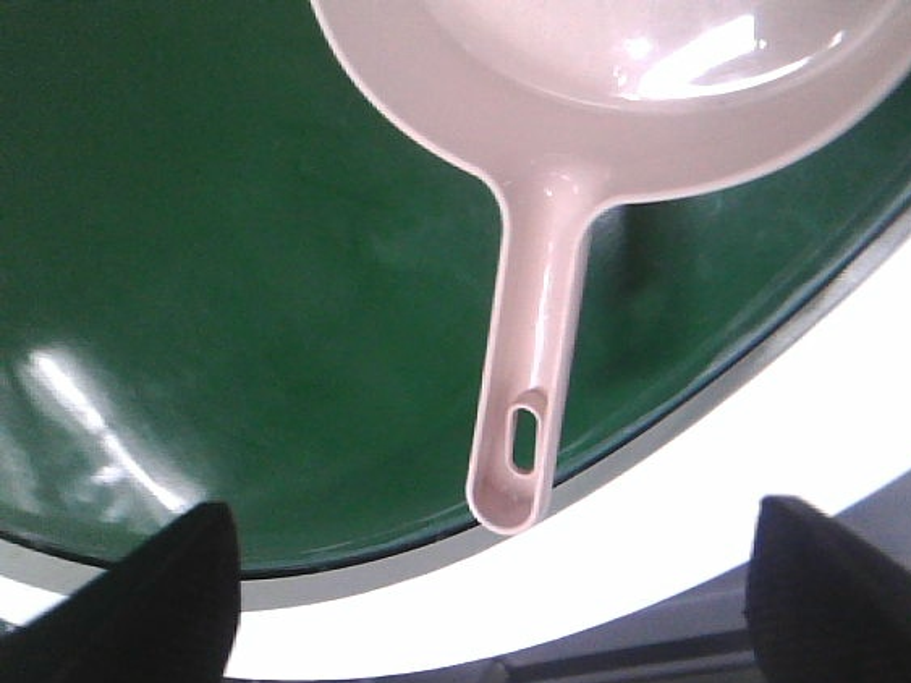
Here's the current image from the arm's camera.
Check the distance from my fingertips to the long handle at (534, 324). 0.162 m
